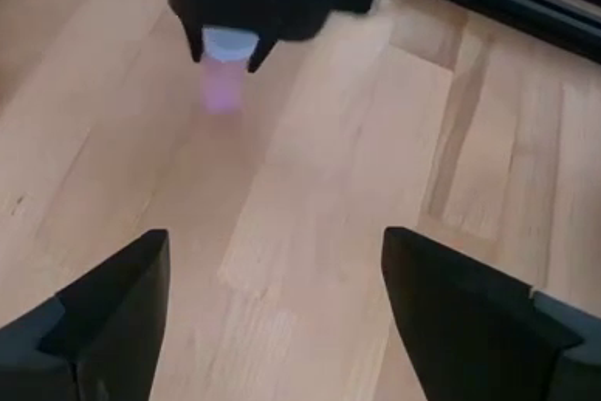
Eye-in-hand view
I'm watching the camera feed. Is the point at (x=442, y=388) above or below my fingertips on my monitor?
Below.
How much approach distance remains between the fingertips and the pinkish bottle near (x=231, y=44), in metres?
0.143m.
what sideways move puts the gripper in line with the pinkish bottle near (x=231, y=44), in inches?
0.7in to the left.
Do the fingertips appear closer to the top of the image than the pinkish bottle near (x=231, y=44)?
No.
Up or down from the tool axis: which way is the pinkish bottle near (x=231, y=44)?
Up.
